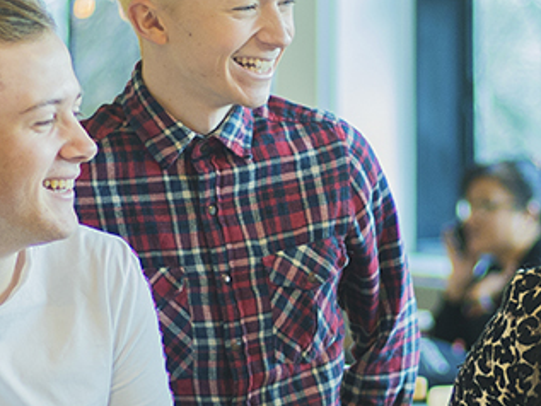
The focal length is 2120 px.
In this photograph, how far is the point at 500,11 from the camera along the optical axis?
7.99m

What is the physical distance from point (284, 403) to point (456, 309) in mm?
3489

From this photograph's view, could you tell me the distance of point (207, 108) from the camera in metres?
2.69

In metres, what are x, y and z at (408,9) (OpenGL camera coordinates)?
(0.53, 0.75, -8.12)

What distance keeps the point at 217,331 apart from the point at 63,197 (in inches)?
22.9

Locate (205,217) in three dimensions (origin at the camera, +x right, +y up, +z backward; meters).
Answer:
(-0.08, -0.02, -2.72)

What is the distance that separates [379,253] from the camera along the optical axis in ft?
9.58

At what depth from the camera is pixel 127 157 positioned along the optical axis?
2.73 meters

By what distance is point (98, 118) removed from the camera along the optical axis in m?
2.80

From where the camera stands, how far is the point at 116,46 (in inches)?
374

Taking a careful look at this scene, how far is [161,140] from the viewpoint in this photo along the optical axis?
271 centimetres

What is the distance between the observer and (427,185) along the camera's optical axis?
822 cm

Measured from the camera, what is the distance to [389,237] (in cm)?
292

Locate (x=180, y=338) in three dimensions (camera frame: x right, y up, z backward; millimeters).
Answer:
(-115, -173, -2714)
